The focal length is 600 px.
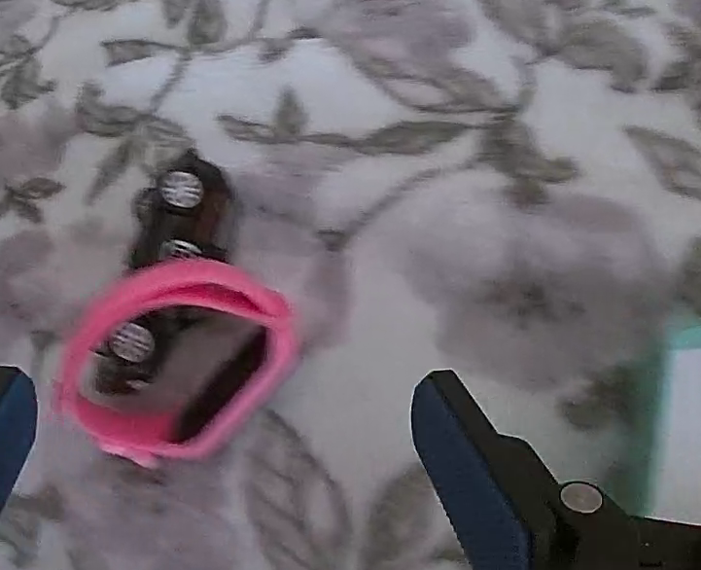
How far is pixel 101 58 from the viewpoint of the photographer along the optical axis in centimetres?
22.1

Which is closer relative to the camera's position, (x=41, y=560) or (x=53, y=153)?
(x=41, y=560)

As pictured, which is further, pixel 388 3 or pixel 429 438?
pixel 388 3

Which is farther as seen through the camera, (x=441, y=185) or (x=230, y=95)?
(x=230, y=95)

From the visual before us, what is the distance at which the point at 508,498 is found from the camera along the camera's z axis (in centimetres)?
8.3

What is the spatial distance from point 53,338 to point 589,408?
167 millimetres

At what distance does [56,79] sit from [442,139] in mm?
164

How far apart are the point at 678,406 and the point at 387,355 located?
8.6cm

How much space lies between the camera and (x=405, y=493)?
0.505ft

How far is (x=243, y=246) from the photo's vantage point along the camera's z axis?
18.4 cm

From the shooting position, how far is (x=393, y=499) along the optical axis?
154 mm

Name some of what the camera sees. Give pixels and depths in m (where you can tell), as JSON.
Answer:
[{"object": "pink band", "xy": [174, 369]}, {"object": "floral blanket", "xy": [499, 129], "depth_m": 0.184}]

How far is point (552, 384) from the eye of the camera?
158mm

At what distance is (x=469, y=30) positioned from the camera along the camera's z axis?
7.77 inches

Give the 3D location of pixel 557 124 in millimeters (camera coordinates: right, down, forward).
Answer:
(69, -49, 182)

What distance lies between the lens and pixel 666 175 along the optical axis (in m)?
0.171

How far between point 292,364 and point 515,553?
10.2 cm

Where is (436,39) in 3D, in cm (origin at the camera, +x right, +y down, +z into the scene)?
(3.3, -8.4, 19.8)
